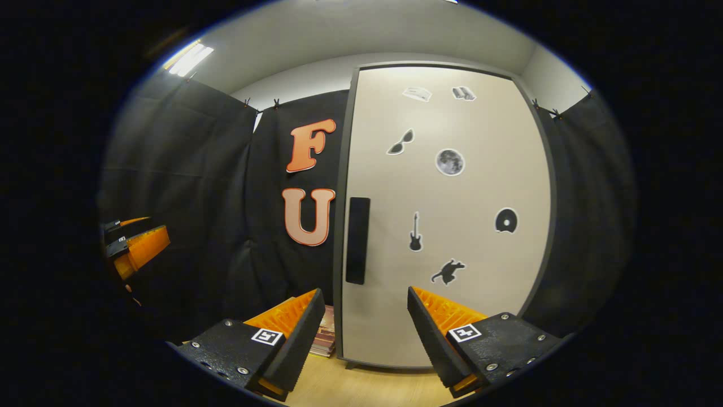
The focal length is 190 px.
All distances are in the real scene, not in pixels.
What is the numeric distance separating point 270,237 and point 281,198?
0.732 ft

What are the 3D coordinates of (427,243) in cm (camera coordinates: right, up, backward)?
(10.0, -6.2, -26.5)

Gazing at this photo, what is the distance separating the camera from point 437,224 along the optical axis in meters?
0.261

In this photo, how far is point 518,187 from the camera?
0.217m

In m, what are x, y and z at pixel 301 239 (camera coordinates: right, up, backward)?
(-0.275, -0.159, -0.771)

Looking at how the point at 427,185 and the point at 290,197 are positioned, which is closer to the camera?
the point at 427,185

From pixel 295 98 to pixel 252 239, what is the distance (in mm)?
1003

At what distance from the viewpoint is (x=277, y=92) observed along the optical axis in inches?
36.09

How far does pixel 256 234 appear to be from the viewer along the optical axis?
30.81 inches

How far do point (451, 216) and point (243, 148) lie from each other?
1032mm

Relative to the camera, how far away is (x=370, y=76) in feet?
0.991

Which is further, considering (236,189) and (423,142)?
(236,189)

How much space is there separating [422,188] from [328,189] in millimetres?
533

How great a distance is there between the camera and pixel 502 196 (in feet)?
0.744

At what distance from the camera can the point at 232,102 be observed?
72.5 centimetres

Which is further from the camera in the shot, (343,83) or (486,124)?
(343,83)

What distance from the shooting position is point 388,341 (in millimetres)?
283

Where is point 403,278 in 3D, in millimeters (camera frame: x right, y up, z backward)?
(66, -132, -276)

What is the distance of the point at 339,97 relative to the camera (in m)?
0.779

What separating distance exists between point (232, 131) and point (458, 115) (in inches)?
43.81

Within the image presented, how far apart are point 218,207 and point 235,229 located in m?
0.175
